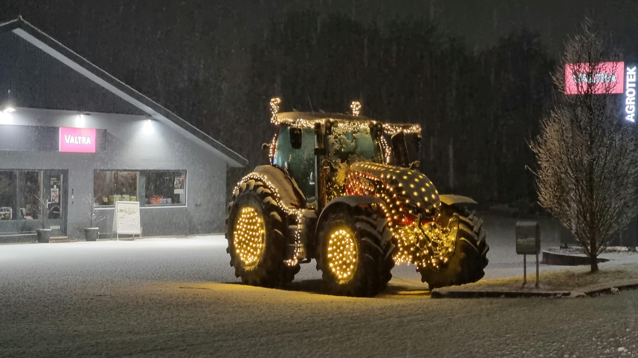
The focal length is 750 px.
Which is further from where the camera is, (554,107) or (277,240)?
(554,107)

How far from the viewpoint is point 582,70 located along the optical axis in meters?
14.1

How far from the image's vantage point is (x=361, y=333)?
27.6 ft

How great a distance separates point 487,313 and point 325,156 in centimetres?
447

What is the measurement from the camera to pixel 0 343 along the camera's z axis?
7.98m

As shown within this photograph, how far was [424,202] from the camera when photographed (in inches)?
453

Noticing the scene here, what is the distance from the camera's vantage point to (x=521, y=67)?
56.9 meters

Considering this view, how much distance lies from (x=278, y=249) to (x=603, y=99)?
6.75 m

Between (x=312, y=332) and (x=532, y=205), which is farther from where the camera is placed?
(x=532, y=205)

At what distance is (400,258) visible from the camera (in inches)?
462

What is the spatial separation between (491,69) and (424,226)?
151ft

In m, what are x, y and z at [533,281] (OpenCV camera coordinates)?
(3.58, 1.71, 12.42)

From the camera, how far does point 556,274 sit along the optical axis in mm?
13500

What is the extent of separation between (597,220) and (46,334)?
10.0 meters

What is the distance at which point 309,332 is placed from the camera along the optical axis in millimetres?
8422

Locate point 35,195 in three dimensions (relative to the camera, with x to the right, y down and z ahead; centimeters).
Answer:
(-965, 55, 2539)

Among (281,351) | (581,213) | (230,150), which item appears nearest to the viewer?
(281,351)

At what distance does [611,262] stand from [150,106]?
16917 mm

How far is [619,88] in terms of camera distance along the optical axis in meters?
21.2

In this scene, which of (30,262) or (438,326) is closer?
(438,326)

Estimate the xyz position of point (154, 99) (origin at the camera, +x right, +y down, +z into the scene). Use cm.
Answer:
(-1234, -595, 5600)

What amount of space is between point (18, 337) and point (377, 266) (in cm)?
498

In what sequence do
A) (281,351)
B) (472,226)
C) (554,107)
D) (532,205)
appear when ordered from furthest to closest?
1. (532,205)
2. (554,107)
3. (472,226)
4. (281,351)
